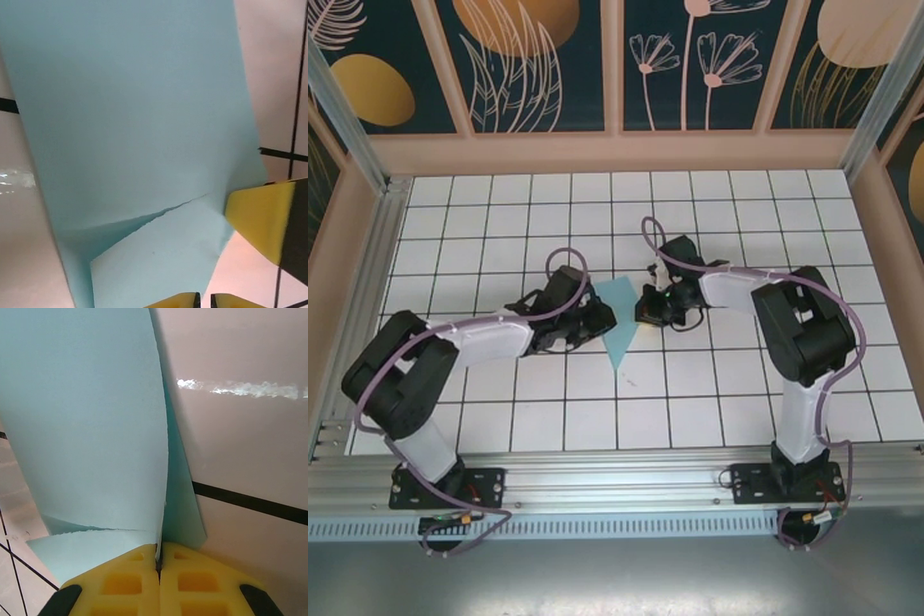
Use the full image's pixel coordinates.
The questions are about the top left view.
The up/down offset of the paper plane seen at 131,119 from the tool axis, in the gripper frame, is 4.3 centimetres up.
Horizontally, the paper plane seen at 131,119 is offset from the gripper to the left.
The along-axis distance from the fingertips to the paper plane seen at 131,119 works out to 5.4 centimetres.
